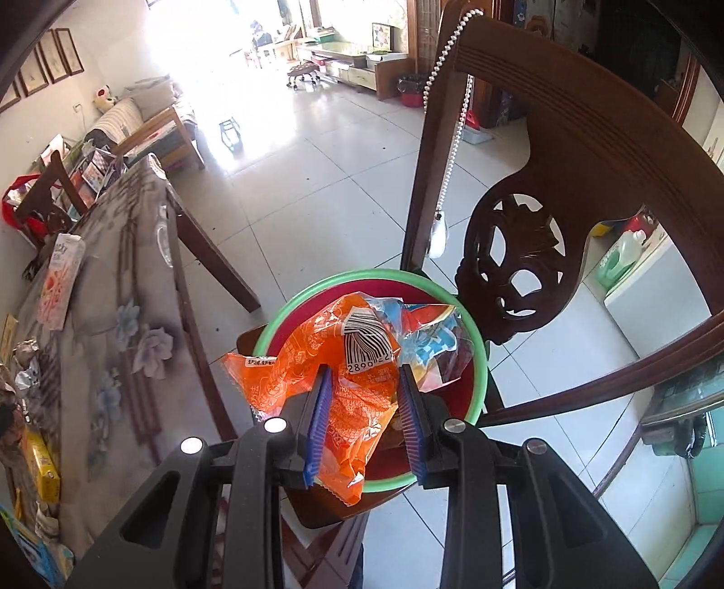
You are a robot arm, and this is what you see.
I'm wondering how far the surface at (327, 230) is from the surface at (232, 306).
21.5 inches
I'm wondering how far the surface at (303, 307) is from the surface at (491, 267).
9.7 inches
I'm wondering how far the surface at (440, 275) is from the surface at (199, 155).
75.7 inches
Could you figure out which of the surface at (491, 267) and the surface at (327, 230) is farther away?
the surface at (327, 230)
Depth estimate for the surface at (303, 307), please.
12.8 inches
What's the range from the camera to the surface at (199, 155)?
63.7 inches
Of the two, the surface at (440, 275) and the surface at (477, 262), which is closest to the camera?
the surface at (477, 262)
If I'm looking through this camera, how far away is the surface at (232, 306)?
43.6 inches
